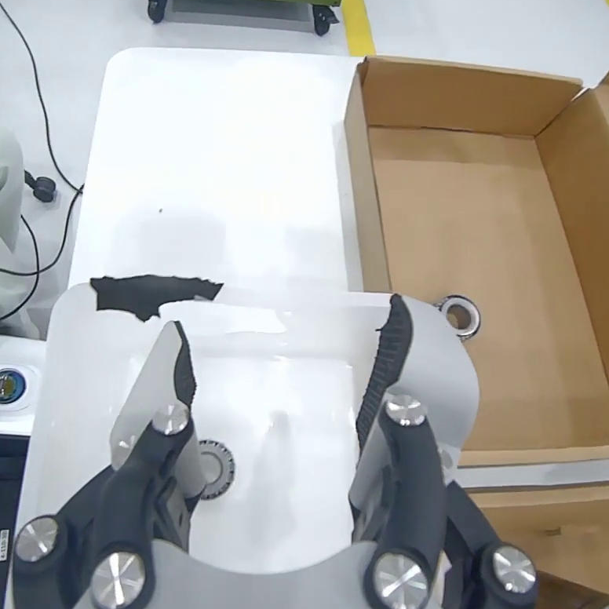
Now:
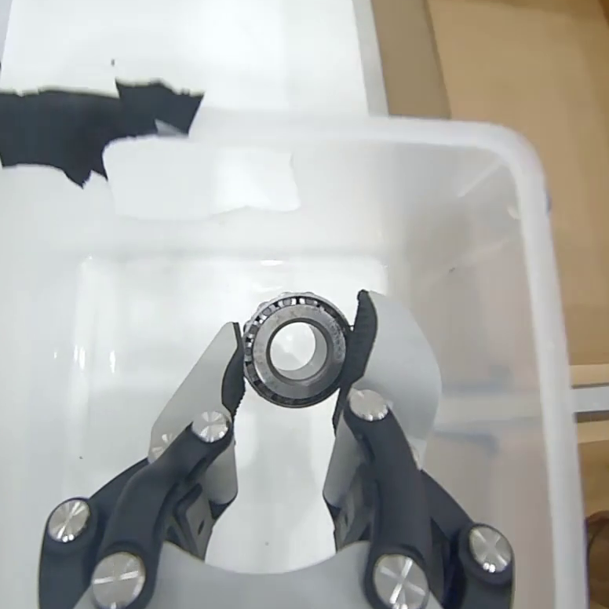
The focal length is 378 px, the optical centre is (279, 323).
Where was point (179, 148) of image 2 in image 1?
[206, 305]
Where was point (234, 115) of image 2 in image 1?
[242, 291]
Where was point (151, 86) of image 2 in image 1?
[193, 279]
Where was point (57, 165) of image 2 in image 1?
[131, 311]
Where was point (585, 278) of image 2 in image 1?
[514, 376]
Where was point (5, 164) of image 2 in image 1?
[98, 309]
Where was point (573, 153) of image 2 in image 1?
[506, 276]
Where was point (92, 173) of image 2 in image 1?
[152, 316]
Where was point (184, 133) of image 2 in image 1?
[210, 299]
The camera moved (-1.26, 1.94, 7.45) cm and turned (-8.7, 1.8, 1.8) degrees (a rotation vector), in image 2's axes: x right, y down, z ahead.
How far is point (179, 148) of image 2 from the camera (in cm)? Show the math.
In image 1: (206, 305)
Lens distortion: small
With the camera's turn undone = (206, 305) rotated by (8.7, -1.8, -1.8) degrees = (191, 249)
Parallax in y = 249 - 148 = 101 px
Pixels from centre = 249 - 323 = -74 px
Depth = (focal length * move down - pixels from centre * move ahead) / parallax = (378 * 1.94 - (-74) * 7.45) / 101 = (733.32 - (-551.3)) / 101 = 1284.62 / 101 = 12.7 cm
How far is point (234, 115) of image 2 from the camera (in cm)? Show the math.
In image 1: (242, 291)
Lens distortion: small
With the camera's turn undone = (242, 291) rotated by (8.7, -1.8, -1.8) degrees = (227, 233)
Parallax in y = 233 - 115 = 118 px
Pixels from centre = 233 - 323 = -90 px
Depth = (focal length * move down - pixels from centre * move ahead) / parallax = (378 * 1.94 - (-90) * 7.45) / 118 = (733.32 - (-670.5)) / 118 = 1403.82 / 118 = 11.9 cm
